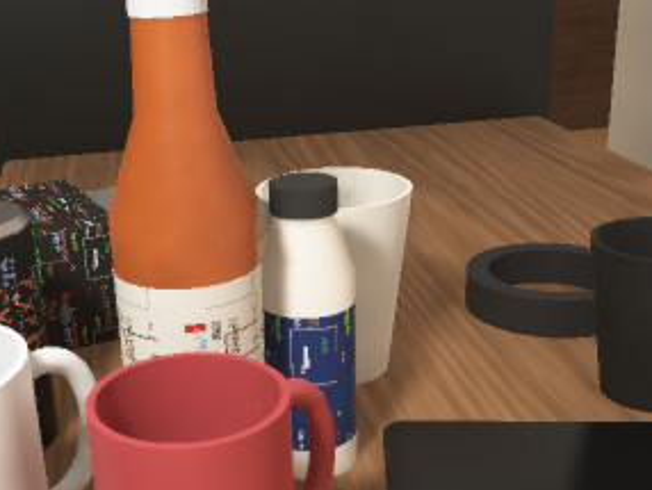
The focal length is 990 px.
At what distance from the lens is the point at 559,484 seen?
0.438 metres

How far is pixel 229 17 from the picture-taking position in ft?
3.494

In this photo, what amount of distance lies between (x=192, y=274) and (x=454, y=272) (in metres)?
0.363

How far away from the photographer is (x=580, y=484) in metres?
0.438

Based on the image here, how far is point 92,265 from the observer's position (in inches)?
23.03

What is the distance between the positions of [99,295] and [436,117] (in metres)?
0.640

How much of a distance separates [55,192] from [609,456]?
38.4 centimetres

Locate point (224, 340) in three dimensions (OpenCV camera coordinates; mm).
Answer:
(-40, 37, 385)

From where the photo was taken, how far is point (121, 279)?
1.256ft

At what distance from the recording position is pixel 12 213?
45.0cm

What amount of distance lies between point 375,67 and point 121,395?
32.51 inches

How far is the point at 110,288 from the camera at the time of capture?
0.595 m

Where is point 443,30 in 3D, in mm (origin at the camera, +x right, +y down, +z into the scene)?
(126, -234, 1120)

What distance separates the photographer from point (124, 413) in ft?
1.120
